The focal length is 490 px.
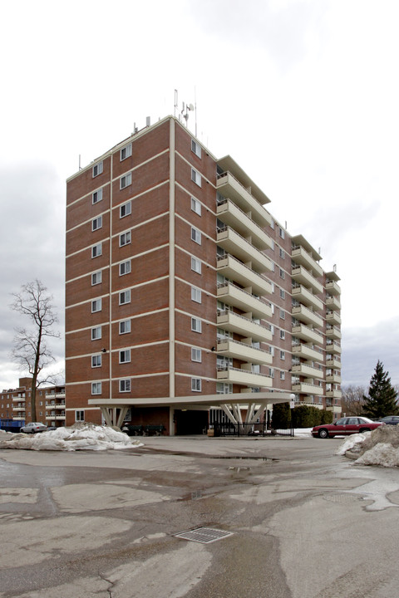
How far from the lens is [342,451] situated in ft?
58.1

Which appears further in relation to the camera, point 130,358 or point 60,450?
point 130,358

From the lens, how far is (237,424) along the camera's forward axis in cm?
3250

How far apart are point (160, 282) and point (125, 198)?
9023mm

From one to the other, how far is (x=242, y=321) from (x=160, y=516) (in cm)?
3507

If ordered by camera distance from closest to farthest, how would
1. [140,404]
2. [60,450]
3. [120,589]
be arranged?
[120,589] < [60,450] < [140,404]

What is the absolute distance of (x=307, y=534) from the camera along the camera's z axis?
6.69 m

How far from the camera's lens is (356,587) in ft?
15.5

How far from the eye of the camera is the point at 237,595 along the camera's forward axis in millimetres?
4629

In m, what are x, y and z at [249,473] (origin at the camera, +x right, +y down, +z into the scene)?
(1.39, 4.82, 13.53)

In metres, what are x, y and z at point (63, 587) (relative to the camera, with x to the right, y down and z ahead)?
(-1.36, 2.89, 4.89)

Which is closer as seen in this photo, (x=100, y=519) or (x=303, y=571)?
(x=303, y=571)

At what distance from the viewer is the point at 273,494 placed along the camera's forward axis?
9859 mm

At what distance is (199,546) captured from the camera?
20.4 ft

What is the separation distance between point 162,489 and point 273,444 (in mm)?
14061

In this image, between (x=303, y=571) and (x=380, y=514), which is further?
(x=380, y=514)

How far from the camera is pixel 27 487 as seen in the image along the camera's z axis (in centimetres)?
1102

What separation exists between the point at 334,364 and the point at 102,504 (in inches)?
2894

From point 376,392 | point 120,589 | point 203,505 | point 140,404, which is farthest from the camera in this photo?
point 376,392

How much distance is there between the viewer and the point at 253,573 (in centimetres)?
519

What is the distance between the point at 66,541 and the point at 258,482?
6.15 metres

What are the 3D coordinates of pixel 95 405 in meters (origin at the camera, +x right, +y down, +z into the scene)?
(-8.16, 8.35, 38.25)

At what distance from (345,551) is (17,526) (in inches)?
187
